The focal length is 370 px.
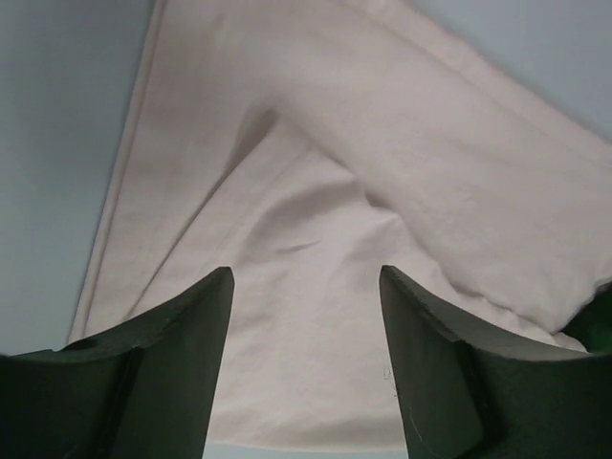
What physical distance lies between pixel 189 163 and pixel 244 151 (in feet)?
0.088

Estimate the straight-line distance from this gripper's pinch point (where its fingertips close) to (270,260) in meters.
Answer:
0.063

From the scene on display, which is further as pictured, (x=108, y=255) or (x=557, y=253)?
(x=557, y=253)

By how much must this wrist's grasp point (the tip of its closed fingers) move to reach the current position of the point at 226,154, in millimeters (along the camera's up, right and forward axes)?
(53, -38, 34)

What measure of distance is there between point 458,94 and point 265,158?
4.81 inches

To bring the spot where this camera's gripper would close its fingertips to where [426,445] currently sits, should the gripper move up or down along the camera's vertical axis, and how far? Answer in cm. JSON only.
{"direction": "down", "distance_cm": 3.9}

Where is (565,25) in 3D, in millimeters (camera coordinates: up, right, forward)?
(123, 158, 229)

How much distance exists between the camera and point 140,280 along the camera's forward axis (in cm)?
19.1

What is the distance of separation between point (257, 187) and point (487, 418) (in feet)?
0.494

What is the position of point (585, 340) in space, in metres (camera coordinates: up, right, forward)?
(-0.114, 0.272, 0.361)

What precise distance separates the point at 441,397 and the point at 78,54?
0.575ft

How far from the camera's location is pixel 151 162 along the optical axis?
0.173 metres

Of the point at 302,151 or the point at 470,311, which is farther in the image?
the point at 470,311

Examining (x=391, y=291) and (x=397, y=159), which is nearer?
(x=391, y=291)

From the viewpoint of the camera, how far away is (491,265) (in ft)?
0.949

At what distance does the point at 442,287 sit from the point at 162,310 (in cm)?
22.7

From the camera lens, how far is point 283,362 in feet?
0.801

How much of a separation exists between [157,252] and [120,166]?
0.150ft

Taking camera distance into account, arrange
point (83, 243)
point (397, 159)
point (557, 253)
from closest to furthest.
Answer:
point (83, 243) → point (397, 159) → point (557, 253)

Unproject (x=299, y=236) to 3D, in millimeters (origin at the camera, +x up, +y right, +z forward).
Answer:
(-6, -5, 211)

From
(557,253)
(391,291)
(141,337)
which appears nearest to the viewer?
(141,337)

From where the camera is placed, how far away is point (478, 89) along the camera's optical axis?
0.730 ft

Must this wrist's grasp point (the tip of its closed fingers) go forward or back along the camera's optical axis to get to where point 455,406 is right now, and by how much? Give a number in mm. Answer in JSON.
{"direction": "back", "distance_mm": 75}

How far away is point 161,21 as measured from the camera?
15.5 cm

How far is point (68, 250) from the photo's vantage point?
175 mm

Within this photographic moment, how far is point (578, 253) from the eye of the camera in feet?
1.064

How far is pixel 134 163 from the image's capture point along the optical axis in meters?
0.170
